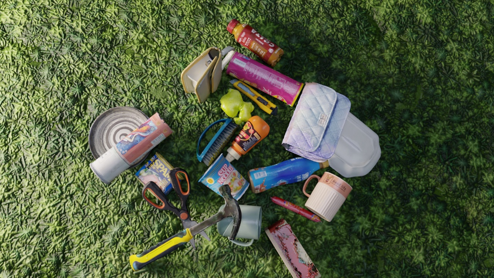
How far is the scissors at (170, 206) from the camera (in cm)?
91.3
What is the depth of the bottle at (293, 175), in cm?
95.2
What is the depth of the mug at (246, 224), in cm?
91.3
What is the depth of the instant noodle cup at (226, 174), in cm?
93.1
